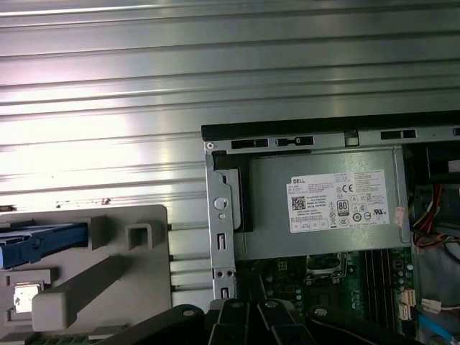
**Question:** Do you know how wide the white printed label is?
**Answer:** 4.1 centimeters

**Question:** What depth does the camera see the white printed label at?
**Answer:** 21.8 centimeters

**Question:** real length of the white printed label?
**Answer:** 7.6 centimeters

